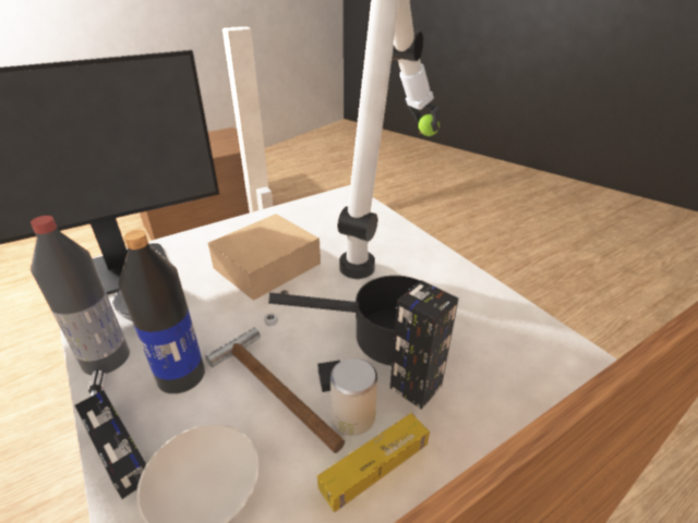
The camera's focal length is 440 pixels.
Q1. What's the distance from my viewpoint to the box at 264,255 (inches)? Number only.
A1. 40

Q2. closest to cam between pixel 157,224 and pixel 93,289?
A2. pixel 93,289

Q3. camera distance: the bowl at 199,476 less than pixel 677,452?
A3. yes

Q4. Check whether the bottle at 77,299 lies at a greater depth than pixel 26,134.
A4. no

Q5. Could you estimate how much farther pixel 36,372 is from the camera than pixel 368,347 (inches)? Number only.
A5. 44

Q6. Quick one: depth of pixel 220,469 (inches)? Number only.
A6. 26

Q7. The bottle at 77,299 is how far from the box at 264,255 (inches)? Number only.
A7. 15

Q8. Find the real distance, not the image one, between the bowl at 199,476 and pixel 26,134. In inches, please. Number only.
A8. 28

